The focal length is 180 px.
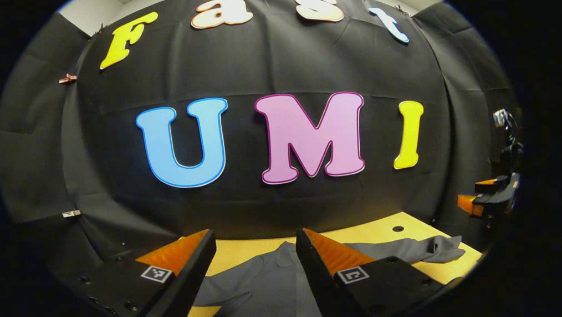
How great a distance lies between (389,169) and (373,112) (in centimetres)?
26.3

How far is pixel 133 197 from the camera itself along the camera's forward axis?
0.526 m

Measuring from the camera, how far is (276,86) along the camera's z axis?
0.509 meters

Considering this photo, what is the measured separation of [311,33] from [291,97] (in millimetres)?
306

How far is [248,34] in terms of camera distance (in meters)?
0.466

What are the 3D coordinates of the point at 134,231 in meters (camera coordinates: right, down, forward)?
(-0.649, 0.399, 0.540)

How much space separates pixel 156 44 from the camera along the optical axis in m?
0.411

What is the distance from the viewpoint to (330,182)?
602 millimetres

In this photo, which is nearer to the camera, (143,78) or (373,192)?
(143,78)

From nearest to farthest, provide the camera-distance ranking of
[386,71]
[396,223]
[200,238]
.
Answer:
1. [200,238]
2. [386,71]
3. [396,223]

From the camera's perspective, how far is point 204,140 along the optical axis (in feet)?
1.699

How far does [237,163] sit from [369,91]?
538 millimetres

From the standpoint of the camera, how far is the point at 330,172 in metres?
0.585

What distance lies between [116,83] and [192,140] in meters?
0.461

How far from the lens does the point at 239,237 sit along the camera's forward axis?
2.190 feet

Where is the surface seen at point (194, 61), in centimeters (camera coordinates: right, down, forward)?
(-28.1, -37.3, 46.1)
